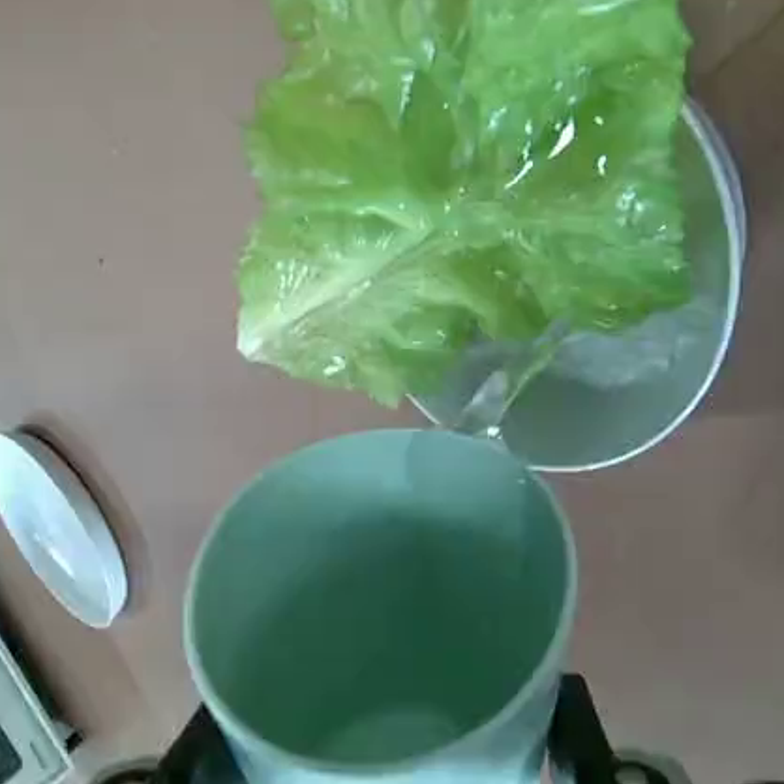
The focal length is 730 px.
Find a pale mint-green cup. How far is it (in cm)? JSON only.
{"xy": [387, 629], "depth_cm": 16.7}
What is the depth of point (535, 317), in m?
0.20
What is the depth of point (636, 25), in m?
0.14
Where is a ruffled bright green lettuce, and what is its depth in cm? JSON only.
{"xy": [469, 177], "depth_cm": 18.1}
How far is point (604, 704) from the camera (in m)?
0.31
